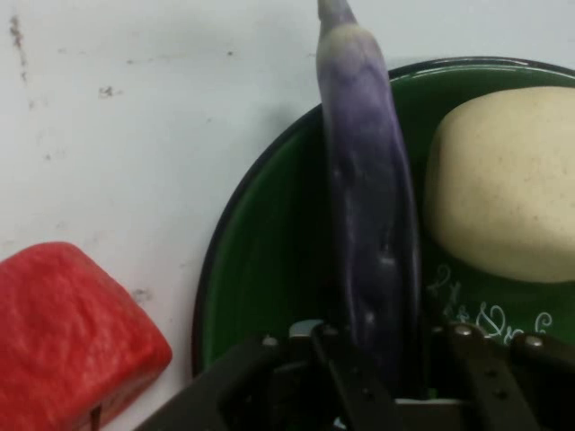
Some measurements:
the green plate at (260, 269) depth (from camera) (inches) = 8
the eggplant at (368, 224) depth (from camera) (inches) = 6
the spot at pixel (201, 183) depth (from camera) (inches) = 10
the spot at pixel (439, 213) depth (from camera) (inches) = 8
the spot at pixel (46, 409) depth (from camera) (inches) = 6
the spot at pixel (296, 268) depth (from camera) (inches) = 9
